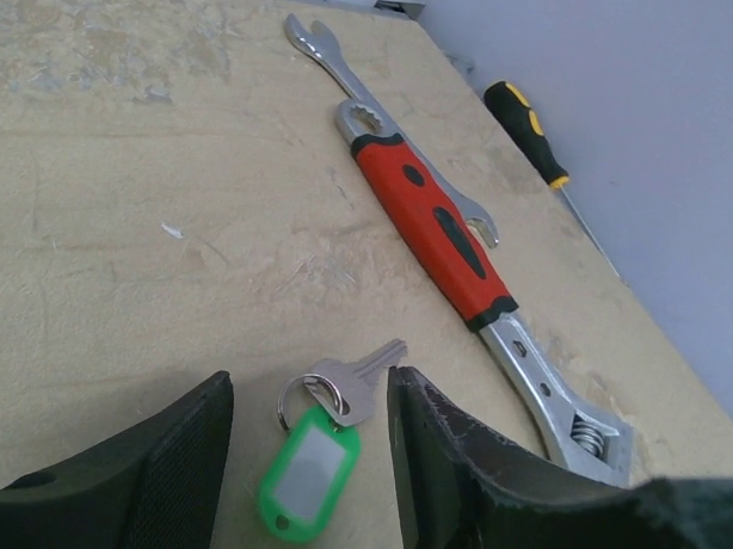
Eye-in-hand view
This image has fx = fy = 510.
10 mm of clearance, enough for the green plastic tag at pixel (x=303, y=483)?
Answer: No
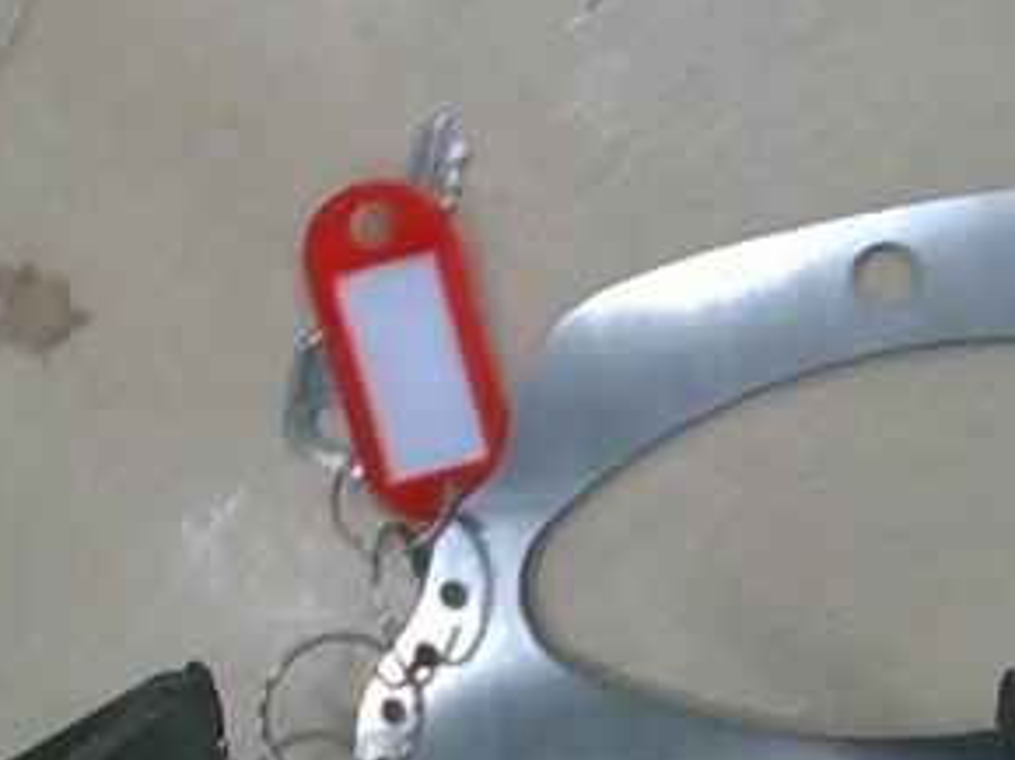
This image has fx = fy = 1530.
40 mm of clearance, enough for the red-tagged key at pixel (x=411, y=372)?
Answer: Yes
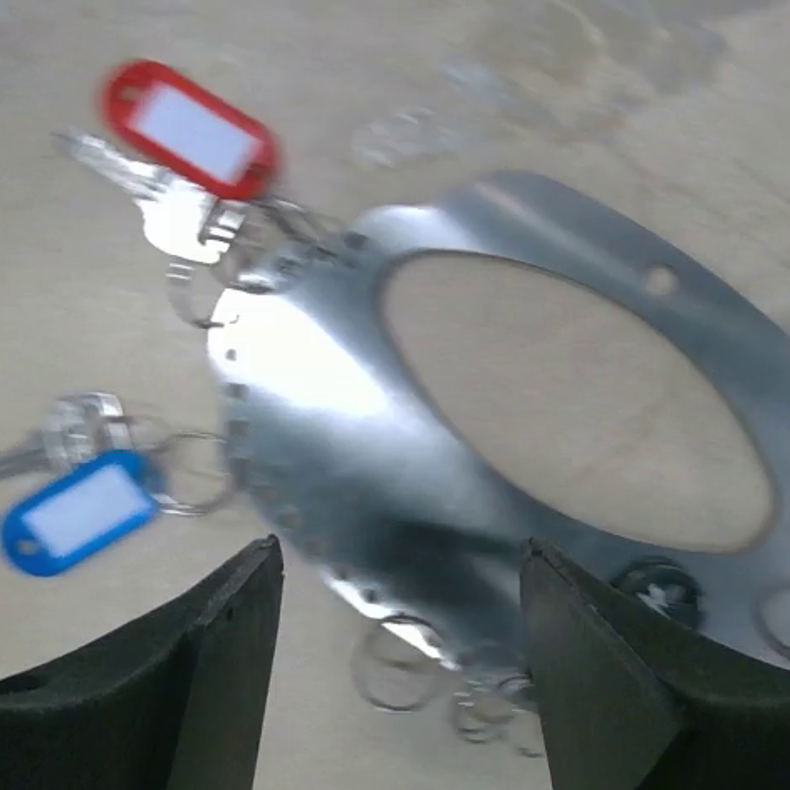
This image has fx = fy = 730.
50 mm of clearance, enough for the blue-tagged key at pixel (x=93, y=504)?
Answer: Yes
